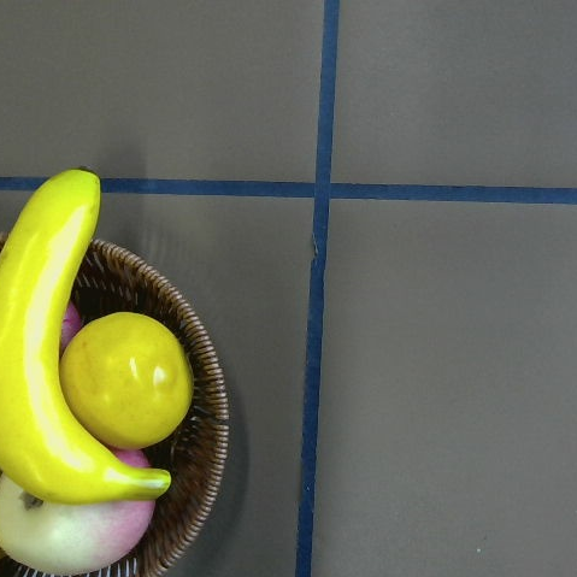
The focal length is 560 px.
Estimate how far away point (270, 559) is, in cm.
36.5
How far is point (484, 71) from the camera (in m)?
0.358
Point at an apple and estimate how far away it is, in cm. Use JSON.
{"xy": [58, 539], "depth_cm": 29.3}
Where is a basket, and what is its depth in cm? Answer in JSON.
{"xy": [113, 282], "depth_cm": 36.0}
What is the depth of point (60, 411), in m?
0.284
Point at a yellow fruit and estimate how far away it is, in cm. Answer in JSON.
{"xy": [124, 370], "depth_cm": 29.9}
